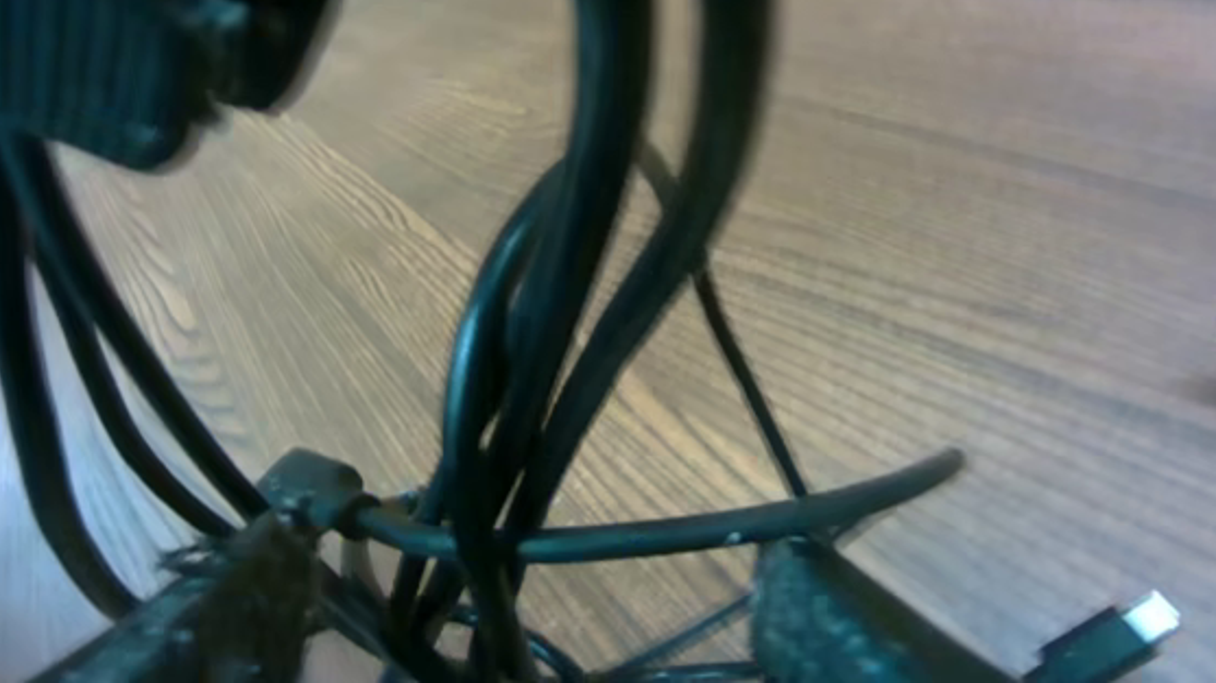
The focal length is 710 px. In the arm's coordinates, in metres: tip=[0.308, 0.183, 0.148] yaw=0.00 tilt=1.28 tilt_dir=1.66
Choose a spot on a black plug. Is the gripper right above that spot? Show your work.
Black plug: at (1107, 646)
Going straight down, the gripper lands at: (540, 547)
Gap right in the picture ≈ 0.113 m
Gap up in the picture ≈ 0.029 m (measured in the arm's xy plane; from this camera angle, the point appears below the landing spot)
Picture right, in the arm's axes = (cos(yaw), sin(yaw)) = (cos(0.00), sin(0.00)) = (1.000, 0.000)
Picture up, in the arm's axes = (-sin(yaw), cos(yaw)) = (0.000, 1.000)
Move = gap right × picture right + gap up × picture up = 0.113 × (1.000, 0.000) + 0.029 × (0.000, 1.000) = (0.113, 0.029) m
New position = tip + move = (0.308, 0.183) + (0.113, 0.029) = (0.421, 0.212) m
Length of the move = √(0.113² + 0.029²) = 0.117 m
Lined up (within 0.02 m)? 0.117 ≥ 0.02, so no
